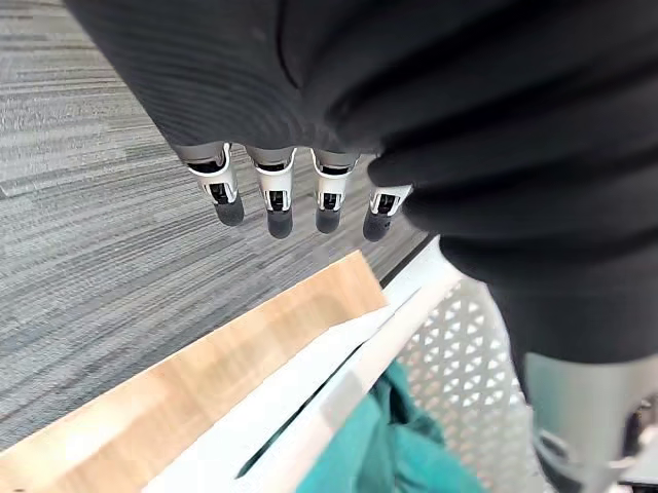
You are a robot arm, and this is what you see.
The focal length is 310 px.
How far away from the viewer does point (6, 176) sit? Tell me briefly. That's 0.544 m.
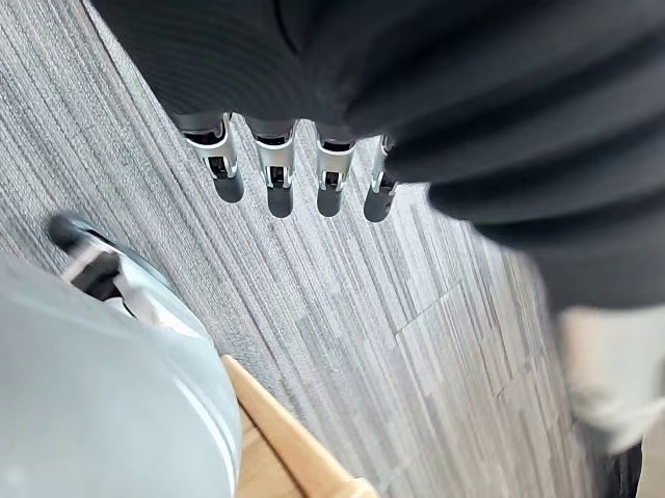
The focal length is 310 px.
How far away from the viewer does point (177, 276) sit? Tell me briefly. That's 0.580 m.
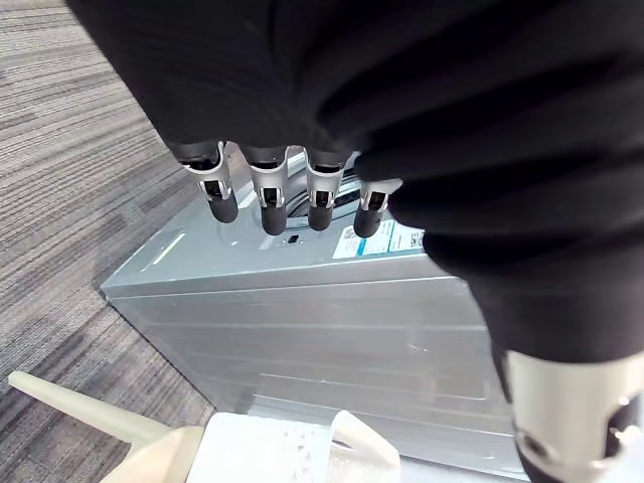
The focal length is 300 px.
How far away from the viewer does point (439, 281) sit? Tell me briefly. That's 0.304 m.
